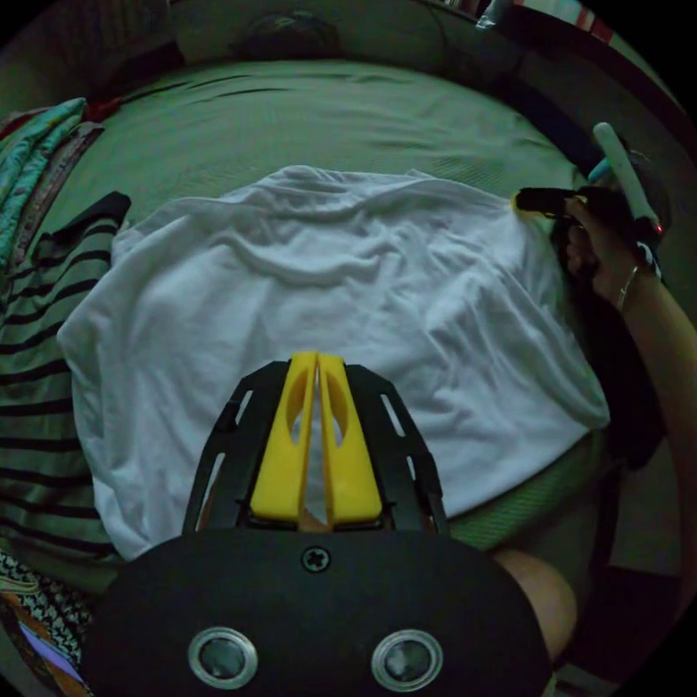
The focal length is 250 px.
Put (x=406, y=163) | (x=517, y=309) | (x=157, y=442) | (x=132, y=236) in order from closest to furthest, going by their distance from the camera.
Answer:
(x=157, y=442), (x=132, y=236), (x=517, y=309), (x=406, y=163)

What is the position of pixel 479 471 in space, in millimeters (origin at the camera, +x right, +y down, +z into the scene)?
(120, 105, 189)

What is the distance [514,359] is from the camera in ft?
0.746

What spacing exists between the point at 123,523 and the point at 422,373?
0.283 metres

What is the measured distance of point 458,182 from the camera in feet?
0.982

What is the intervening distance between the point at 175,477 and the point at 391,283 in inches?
9.55

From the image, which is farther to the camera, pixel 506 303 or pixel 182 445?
pixel 506 303

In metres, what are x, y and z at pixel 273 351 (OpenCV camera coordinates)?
(-0.057, 0.002, 0.185)

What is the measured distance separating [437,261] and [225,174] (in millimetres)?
259

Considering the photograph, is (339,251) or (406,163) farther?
(406,163)

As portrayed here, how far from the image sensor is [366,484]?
66 mm

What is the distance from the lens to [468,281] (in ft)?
0.768

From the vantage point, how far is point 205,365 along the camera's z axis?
168mm

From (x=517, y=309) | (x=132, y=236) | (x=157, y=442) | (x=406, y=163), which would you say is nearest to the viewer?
(x=157, y=442)

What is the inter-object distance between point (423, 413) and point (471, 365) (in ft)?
0.215

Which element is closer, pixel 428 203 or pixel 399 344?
pixel 399 344

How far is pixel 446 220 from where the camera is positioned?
0.265 m

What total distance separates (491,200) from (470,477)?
361mm

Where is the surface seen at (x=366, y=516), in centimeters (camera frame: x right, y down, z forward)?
(0.6, 4.5, 5.9)

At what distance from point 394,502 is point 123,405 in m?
0.197

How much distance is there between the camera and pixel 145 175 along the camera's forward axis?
0.747ft

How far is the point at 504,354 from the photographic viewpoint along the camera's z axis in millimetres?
226

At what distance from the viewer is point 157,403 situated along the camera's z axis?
0.153m
